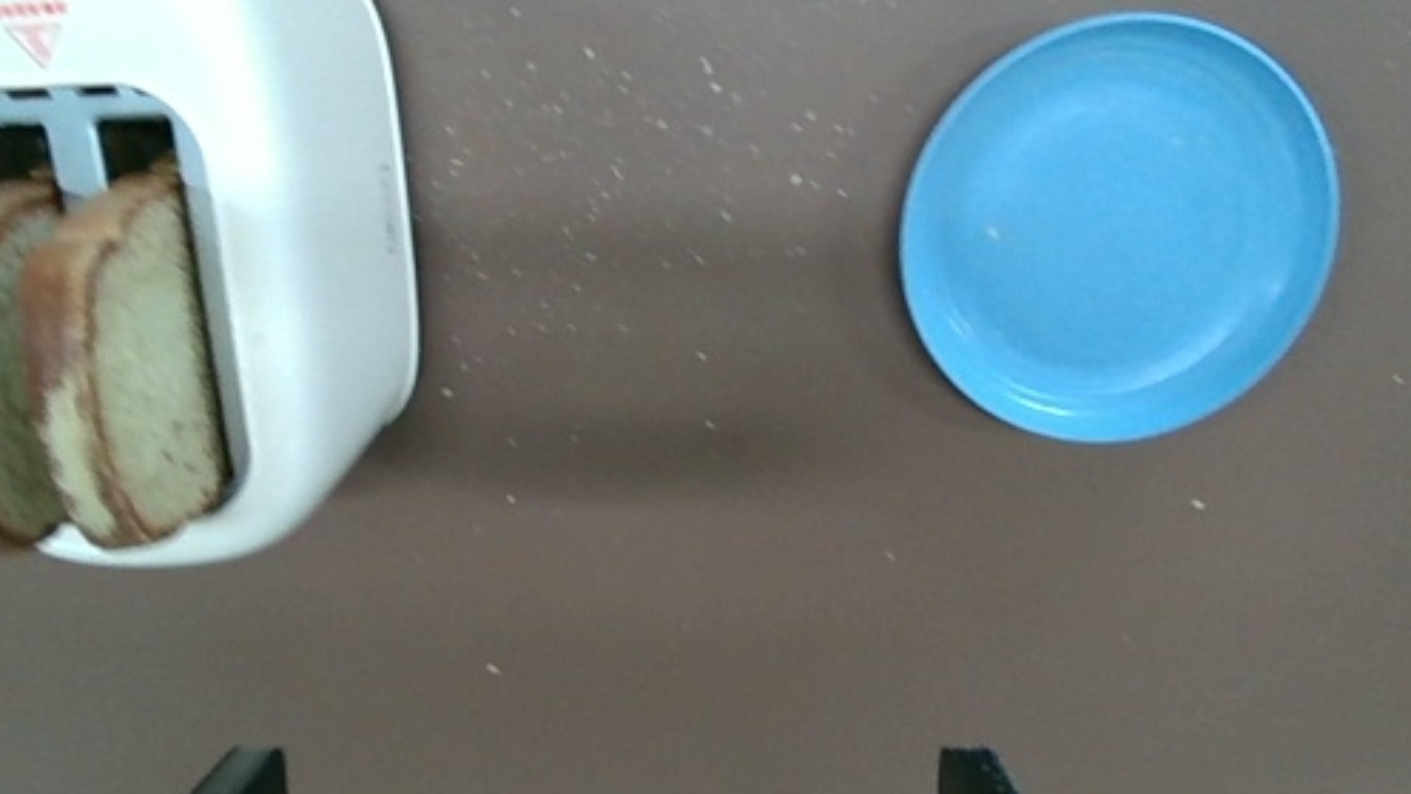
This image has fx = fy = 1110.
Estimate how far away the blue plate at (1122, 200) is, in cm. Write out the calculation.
Physical size ≈ 19.7 cm
Edges: (903, 227), (1335, 227)
Apparent size = 1335 - 903 = 432 px
Distance = focal length · physical size / apparent size = 1110 · 19.7 / 432 = 50.6 cm
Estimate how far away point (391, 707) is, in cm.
60.3
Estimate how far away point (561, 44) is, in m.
0.498
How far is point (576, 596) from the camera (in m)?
0.582
